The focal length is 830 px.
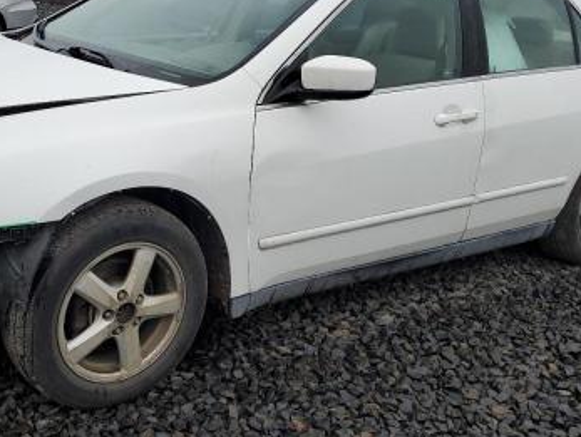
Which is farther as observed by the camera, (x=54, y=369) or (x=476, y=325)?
(x=476, y=325)

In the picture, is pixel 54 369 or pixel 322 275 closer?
pixel 54 369

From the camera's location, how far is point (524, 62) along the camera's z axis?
4.03 metres

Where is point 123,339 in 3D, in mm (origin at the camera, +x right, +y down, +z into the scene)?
(-565, 406, 2773)

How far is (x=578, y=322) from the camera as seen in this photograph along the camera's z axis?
402cm

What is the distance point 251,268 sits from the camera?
3059 millimetres

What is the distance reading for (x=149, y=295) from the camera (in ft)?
9.37

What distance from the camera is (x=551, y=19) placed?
14.1ft

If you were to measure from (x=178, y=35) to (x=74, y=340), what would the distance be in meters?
1.38

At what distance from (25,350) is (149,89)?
38.3 inches

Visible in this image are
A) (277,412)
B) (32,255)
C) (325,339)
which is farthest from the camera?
(325,339)

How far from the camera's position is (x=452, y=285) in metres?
4.20

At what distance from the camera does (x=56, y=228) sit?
2.51 meters

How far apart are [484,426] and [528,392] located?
36 cm

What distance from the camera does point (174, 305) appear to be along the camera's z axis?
9.41ft

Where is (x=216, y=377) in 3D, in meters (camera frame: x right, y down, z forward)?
(-0.28, 0.59, 3.10)

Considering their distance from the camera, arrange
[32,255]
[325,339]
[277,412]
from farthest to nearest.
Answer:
[325,339] → [277,412] → [32,255]

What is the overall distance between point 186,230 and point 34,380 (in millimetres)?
697

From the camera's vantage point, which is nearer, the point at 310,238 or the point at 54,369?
the point at 54,369

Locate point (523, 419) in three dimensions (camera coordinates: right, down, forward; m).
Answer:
(0.83, 0.72, 3.12)

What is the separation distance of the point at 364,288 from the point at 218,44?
1441mm

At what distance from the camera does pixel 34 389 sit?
9.05 feet

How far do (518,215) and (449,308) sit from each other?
59 cm
